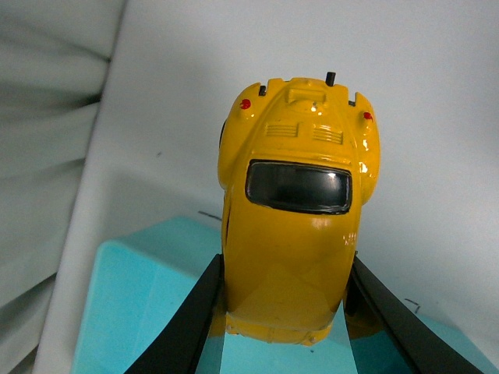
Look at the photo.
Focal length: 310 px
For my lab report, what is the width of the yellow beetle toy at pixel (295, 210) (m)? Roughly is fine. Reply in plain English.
Measured across, the yellow beetle toy at pixel (295, 210) comes to 0.04 meters.
